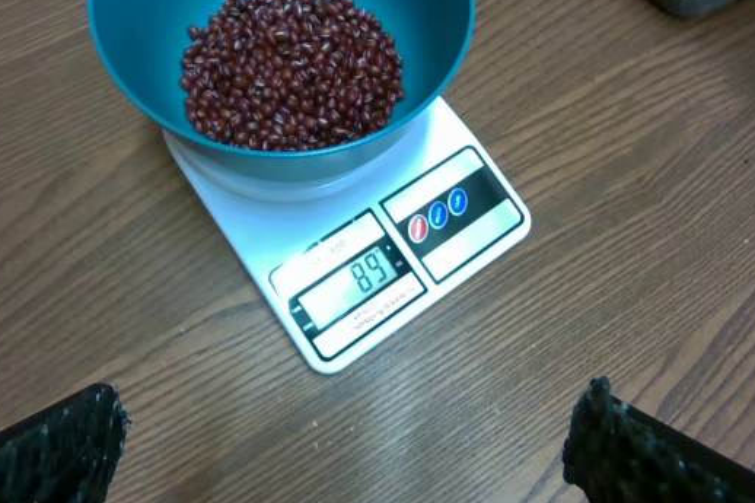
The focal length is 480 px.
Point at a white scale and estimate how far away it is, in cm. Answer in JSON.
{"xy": [357, 244], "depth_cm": 25.6}
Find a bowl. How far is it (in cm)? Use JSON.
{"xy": [143, 12], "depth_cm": 22.8}
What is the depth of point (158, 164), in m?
0.286
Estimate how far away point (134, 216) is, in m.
0.275
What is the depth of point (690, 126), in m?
0.317
